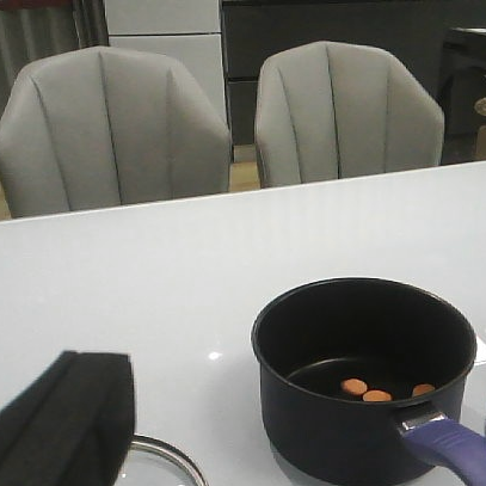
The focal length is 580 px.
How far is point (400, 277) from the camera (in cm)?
71.1
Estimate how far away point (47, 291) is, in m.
0.677
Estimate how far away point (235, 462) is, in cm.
44.9
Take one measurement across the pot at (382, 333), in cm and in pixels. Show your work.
Physical size ≈ 13.7 cm
Opposite edges: (278, 452), (459, 407)
Size in pixels = √((459 − 278)² + (452 − 407)²) = 187 px
